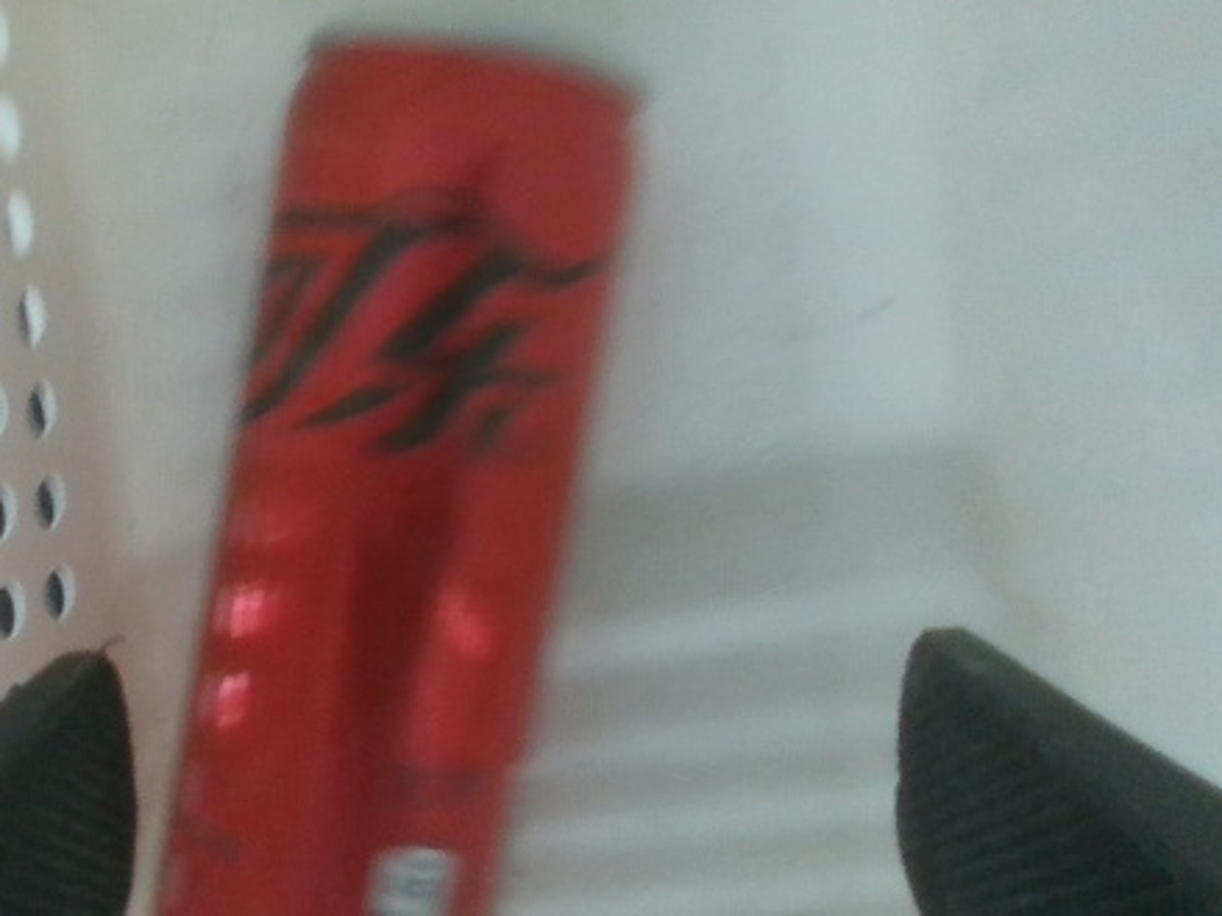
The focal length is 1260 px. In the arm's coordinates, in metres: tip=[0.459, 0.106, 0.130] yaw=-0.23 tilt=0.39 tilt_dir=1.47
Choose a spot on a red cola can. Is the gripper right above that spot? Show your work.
Red cola can: at (449, 215)
Spot straight below the gripper: (533, 618)
Error right in the image ~ -0.008 m
Error up in the image ~ 0.058 m
Image right, in the arm's axes = (cos(yaw), sin(yaw)) = (cos(-0.23), sin(-0.23)) = (0.974, -0.228)
Image up, in the arm's axes = (-sin(yaw), cos(yaw)) = (0.228, 0.974)
Move = error right * image right + error up * image up = -0.008 * (0.974, -0.228) + 0.058 * (0.228, 0.974) = (0.005, 0.058) m
Goal = tip + move = (0.459, 0.106) + (0.005, 0.058) = (0.464, 0.164) m
Distance to move = sqrt(0.005**2 + 0.058**2) = 0.058 m
Lined up (within 0.02 m)? 0.058 >= 0.02, so no
